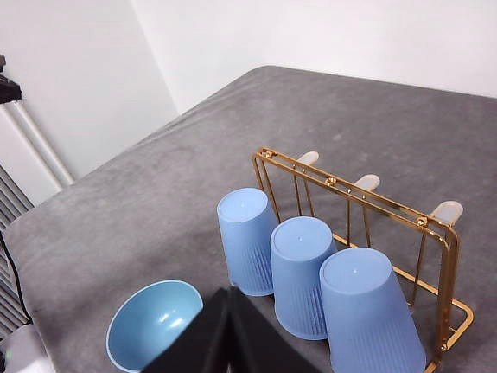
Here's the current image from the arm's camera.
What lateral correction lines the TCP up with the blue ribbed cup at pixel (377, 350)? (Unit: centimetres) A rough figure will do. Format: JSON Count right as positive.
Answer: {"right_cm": 12}
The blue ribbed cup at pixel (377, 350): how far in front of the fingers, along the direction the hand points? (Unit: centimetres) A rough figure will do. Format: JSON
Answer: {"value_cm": 14}
